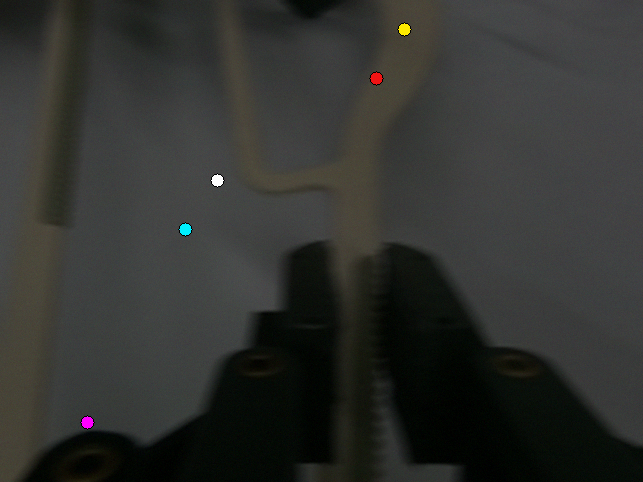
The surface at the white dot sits 7 in from the camera.
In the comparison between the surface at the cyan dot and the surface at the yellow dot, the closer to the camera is the surface at the yellow dot.
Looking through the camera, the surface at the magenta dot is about 5 in away.
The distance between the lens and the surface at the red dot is 5 in.
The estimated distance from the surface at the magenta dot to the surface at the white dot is 3 in.
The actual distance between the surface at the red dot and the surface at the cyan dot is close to 3 in.
